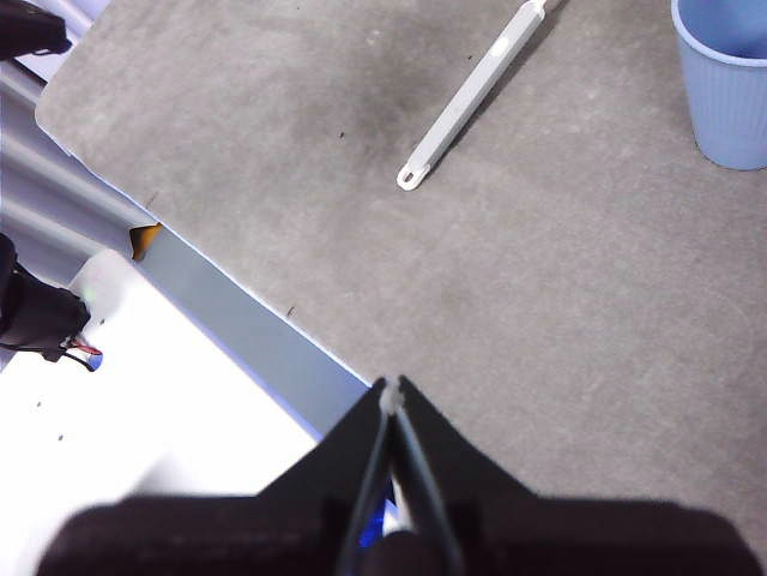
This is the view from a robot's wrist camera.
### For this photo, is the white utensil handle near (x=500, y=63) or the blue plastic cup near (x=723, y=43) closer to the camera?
The blue plastic cup is in front.

